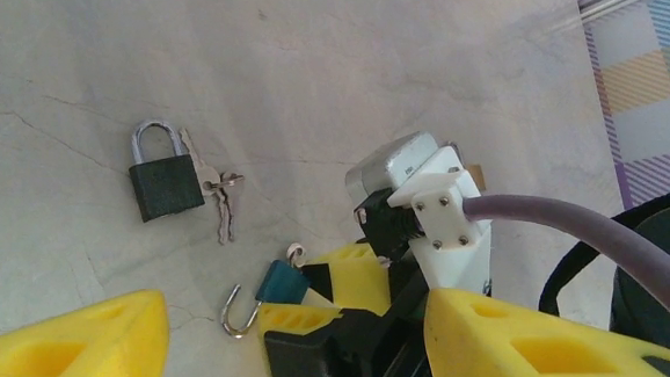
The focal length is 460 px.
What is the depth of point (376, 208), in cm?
15.9
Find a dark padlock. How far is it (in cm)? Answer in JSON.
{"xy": [166, 183], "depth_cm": 22.6}
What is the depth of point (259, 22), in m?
0.310
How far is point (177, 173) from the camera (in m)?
0.231
